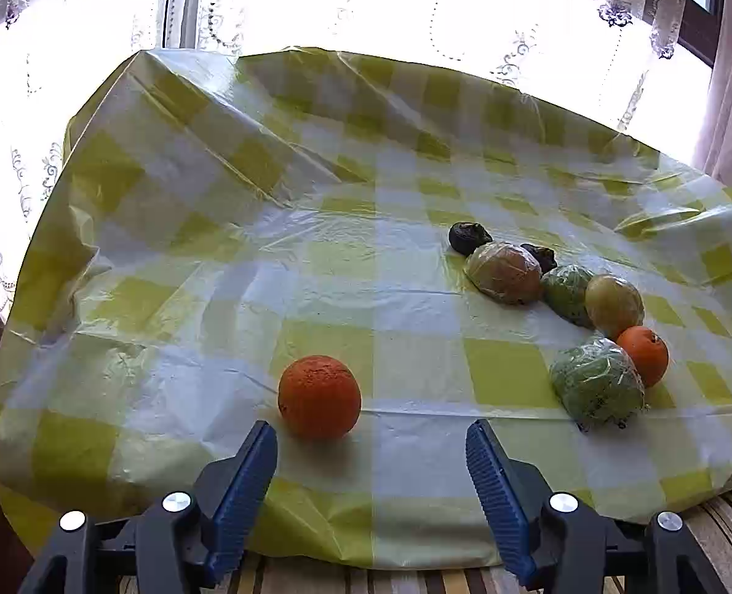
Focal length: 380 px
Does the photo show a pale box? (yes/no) No
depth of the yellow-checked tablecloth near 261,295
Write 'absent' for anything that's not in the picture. Depth: 0.241 meters.
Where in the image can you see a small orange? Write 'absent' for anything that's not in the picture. 318,397
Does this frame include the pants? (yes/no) No
